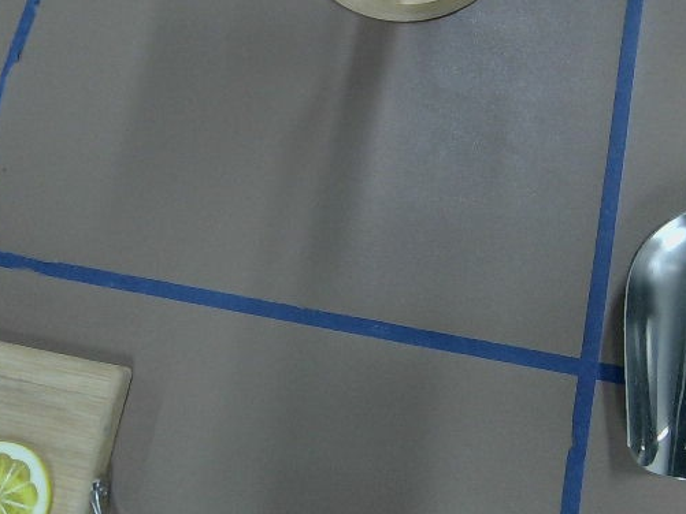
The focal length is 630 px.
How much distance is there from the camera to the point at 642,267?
0.337 metres

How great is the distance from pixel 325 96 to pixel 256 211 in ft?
0.283

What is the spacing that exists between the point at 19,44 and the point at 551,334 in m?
0.396

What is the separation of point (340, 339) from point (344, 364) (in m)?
0.015

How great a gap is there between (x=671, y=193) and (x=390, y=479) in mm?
236

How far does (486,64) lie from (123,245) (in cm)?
25.5

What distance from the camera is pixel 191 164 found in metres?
0.407

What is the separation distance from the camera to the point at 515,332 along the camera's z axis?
36.4cm

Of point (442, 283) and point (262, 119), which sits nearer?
point (442, 283)

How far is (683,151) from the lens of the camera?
37.3 cm

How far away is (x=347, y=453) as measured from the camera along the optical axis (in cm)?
36.2

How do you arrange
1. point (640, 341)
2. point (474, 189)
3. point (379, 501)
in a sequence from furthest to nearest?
point (474, 189) → point (379, 501) → point (640, 341)

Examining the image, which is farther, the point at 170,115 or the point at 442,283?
the point at 170,115

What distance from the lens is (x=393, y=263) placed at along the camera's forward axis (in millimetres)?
380

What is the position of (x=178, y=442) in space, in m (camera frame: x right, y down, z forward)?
(-0.095, 0.108, 0.374)

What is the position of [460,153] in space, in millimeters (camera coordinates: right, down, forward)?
(73, -64, 388)

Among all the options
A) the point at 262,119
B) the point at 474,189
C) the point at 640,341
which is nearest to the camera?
the point at 640,341

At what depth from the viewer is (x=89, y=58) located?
0.430 m

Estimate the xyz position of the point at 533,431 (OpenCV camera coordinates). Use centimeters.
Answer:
(10.7, 9.8, 35.2)

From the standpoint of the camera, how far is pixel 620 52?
1.278ft

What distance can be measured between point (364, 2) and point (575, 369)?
0.867 ft

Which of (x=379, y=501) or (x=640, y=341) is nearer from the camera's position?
(x=640, y=341)

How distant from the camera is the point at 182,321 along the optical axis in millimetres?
388
